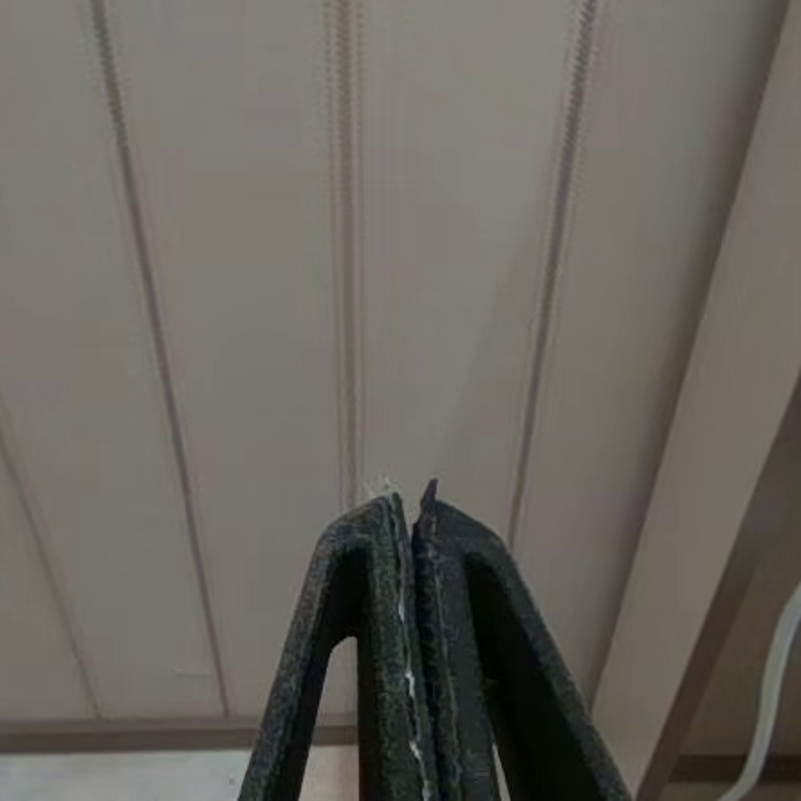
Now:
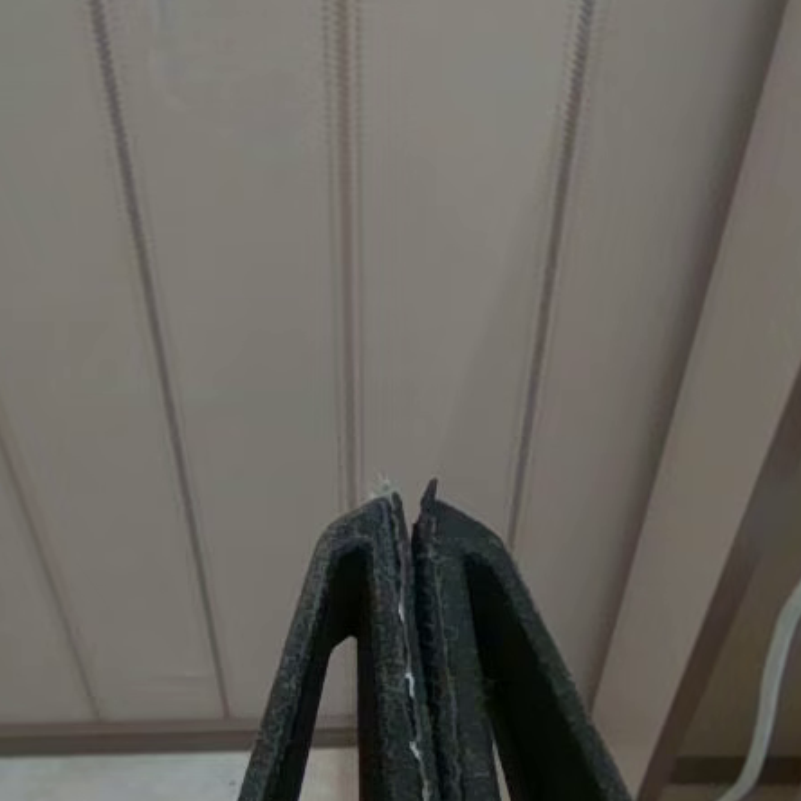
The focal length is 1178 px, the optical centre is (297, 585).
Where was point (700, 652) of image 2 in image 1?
[702, 651]
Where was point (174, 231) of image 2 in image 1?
[174, 229]
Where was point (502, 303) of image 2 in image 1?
[503, 302]
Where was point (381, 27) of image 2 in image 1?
[383, 24]
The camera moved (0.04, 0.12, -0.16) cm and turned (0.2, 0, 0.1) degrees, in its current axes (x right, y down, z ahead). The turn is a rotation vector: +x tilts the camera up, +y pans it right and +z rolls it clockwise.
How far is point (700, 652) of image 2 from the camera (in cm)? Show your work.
In image 1: (702, 651)
Lens distortion: small
Corrected for the turn = (702, 651) rotated by (-0.2, 0, -0.1) degrees = (702, 654)
Shift in x = 702 - 700 = 2 px, too small to triangulate
Depth by eye ~ 72.4 cm
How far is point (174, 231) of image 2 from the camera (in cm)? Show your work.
In image 1: (174, 229)
Lens distortion: small
Corrected for the turn = (174, 229) rotated by (-0.2, 0, -0.1) degrees = (174, 234)
Shift in y = 234 - 231 = 3 px, too small to triangulate
Depth by eye ~ 60.4 cm
